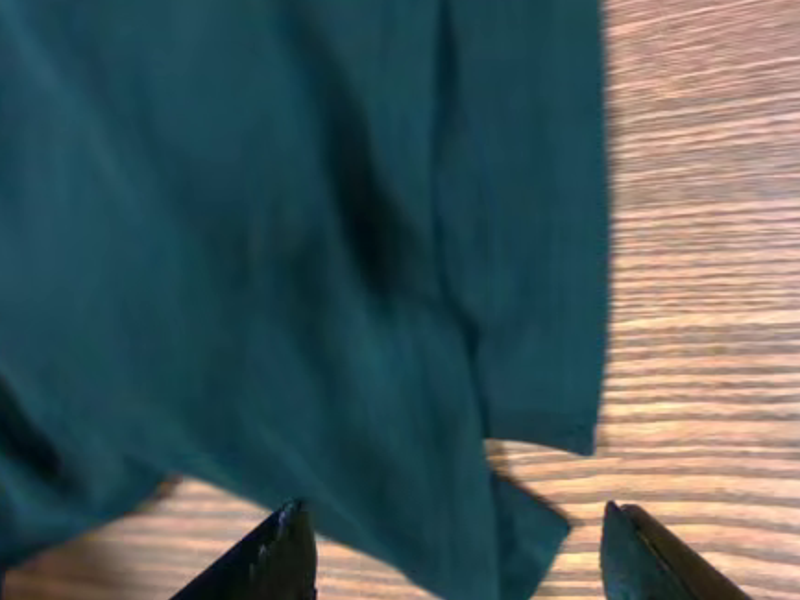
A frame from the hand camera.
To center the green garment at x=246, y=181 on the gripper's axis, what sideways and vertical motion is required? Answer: 77 millimeters to the left, 27 millimeters up
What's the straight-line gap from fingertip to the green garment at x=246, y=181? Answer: 153 millimeters
